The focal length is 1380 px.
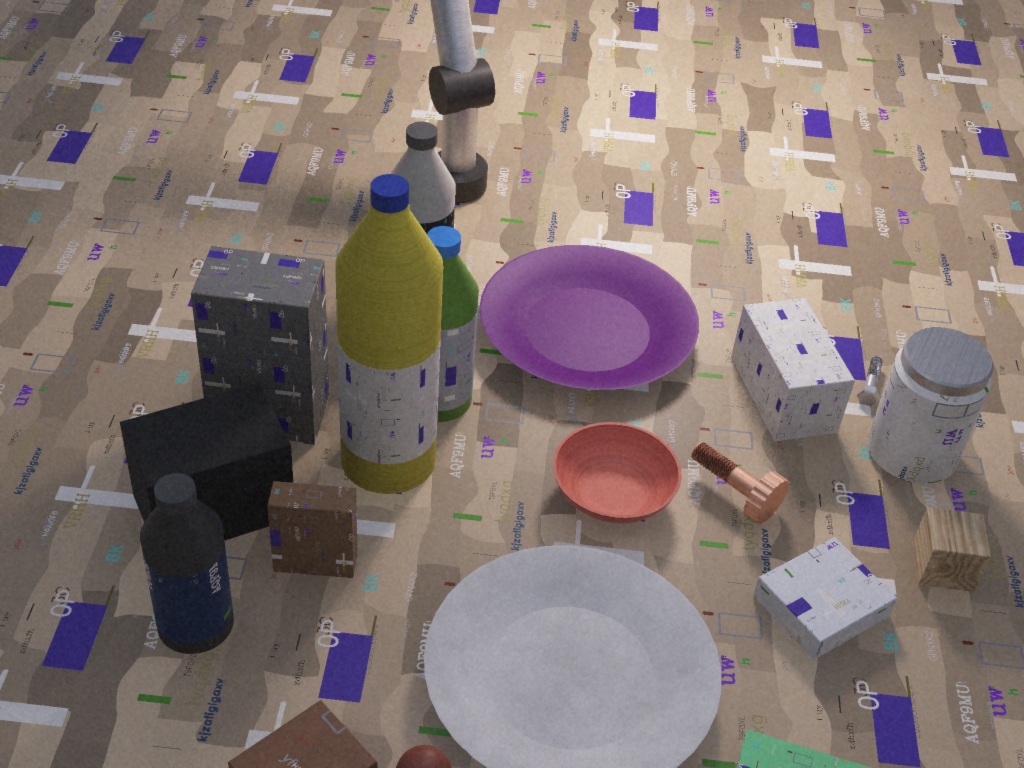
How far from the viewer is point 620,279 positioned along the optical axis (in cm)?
148.0

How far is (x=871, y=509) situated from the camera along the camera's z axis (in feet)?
4.19

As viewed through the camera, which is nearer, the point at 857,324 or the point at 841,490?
the point at 841,490

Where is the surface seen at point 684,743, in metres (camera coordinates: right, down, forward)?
(0.133, 0.277, 1.061)

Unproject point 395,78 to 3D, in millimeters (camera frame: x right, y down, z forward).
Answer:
(-149, -391, 1761)

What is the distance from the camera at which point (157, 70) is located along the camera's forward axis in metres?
1.74

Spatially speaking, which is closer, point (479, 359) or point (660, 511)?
point (660, 511)

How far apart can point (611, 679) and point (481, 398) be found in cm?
34.2

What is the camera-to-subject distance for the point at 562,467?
49.75 inches

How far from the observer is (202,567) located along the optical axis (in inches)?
41.24

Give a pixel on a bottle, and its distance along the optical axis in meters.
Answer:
(388, 344), 1.125 meters

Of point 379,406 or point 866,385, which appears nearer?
point 379,406

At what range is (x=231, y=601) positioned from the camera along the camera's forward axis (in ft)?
3.68

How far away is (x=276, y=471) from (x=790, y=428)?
19.44 inches

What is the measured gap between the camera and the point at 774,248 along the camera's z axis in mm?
1555

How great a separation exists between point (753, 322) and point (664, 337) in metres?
0.11

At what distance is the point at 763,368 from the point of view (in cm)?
133.7

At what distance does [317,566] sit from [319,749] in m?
0.19
